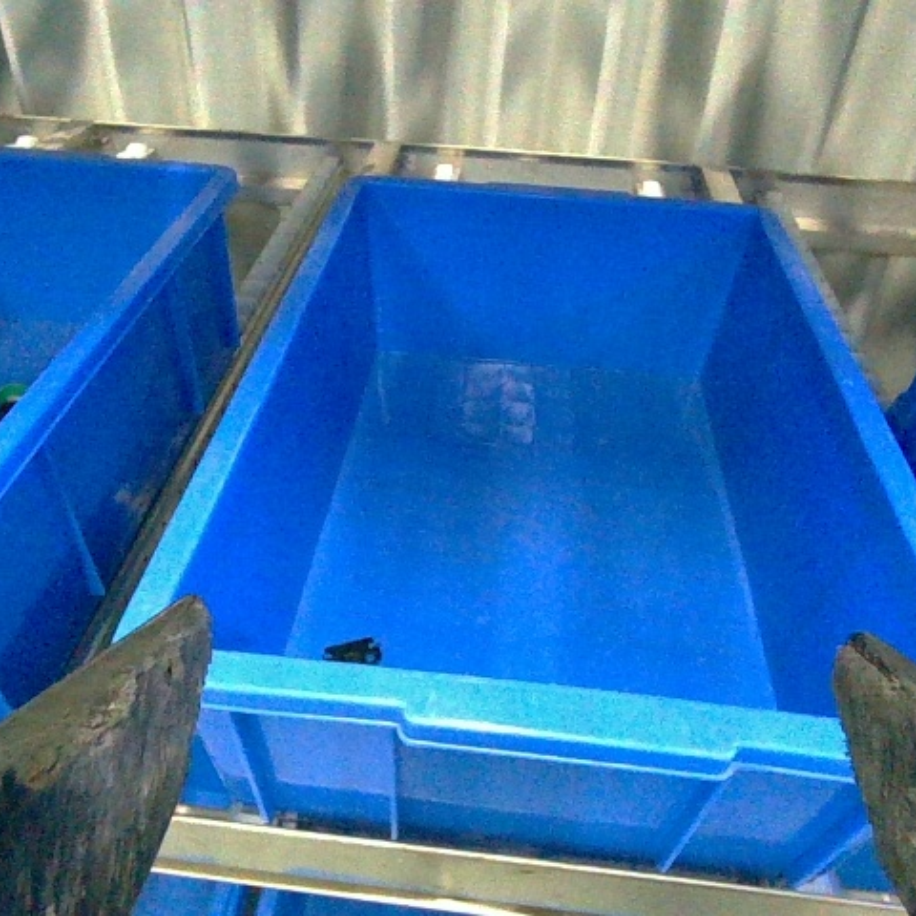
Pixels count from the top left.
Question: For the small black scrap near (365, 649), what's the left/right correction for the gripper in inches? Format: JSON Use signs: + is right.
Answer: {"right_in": -2.5}

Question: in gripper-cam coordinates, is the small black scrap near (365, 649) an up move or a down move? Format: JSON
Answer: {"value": "down"}

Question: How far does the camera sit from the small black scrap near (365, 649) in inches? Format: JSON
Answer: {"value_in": 19.3}

